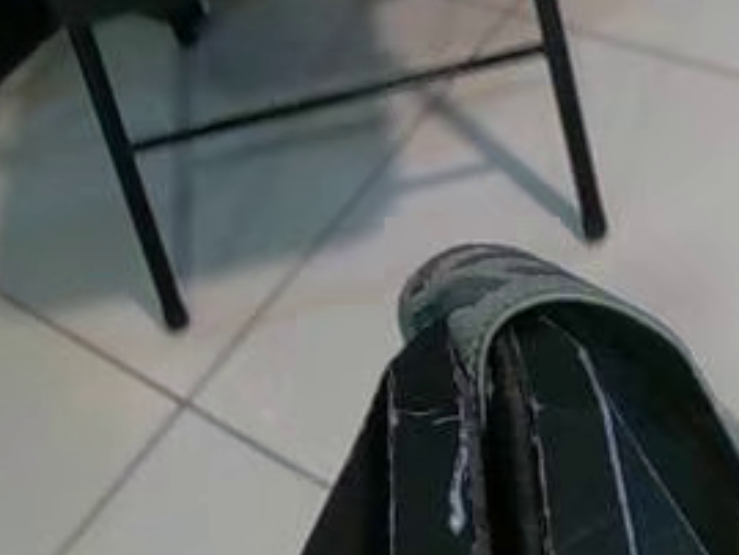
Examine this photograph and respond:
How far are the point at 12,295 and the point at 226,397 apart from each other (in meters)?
0.27

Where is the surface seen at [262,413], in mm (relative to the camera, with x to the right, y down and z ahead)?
(-89, 112, 966)

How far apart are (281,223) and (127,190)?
163 millimetres

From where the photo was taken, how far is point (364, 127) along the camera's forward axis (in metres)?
1.13

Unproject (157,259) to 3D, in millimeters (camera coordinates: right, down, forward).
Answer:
(-185, -17, 1001)

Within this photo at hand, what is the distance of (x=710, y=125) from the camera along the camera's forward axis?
1.03 m

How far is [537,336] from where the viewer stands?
90 mm

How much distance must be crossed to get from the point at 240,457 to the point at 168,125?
411 millimetres

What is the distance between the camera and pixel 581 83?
1099mm

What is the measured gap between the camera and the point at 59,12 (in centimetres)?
79.9

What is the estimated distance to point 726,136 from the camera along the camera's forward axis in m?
1.02

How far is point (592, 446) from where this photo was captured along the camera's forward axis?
81mm

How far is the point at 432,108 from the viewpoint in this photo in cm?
112.4

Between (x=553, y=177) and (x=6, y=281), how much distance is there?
1.771ft

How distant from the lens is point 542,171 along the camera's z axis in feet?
3.43

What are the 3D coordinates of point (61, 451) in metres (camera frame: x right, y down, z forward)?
(-0.262, 0.147, 0.991)
